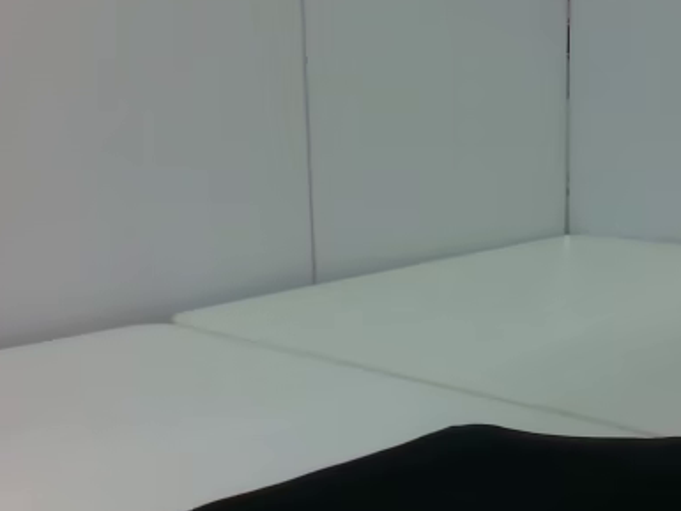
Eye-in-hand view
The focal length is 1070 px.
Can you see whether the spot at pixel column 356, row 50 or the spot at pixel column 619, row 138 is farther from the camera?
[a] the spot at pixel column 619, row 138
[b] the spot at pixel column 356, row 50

a

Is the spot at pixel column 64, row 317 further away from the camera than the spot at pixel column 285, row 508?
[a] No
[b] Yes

b

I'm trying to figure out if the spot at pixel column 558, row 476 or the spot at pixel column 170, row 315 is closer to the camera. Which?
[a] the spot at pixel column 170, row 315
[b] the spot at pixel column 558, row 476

b

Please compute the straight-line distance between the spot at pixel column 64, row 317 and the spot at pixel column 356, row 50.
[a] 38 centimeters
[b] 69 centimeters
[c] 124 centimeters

a

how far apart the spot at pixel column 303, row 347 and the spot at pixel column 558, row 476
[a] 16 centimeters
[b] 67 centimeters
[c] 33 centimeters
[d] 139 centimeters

c

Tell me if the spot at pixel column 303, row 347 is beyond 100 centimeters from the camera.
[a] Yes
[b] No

b

